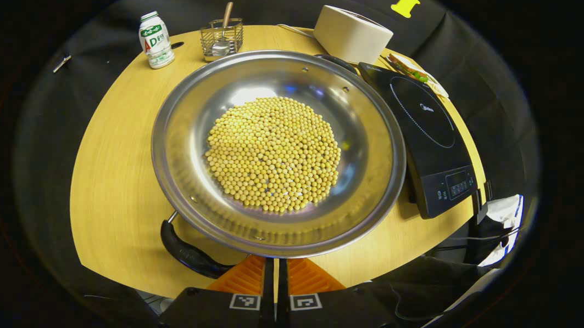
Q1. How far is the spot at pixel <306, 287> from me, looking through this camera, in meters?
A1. Depth: 0.077 m.

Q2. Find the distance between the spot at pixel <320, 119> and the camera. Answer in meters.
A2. The camera is 0.229 m from the spot at pixel <320, 119>.

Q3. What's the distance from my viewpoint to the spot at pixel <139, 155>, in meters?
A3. The camera is 0.181 m from the spot at pixel <139, 155>.

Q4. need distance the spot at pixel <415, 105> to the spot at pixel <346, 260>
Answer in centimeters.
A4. roughly 33.5 cm

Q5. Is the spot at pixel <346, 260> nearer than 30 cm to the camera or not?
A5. yes

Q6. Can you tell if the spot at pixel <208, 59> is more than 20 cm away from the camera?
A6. yes

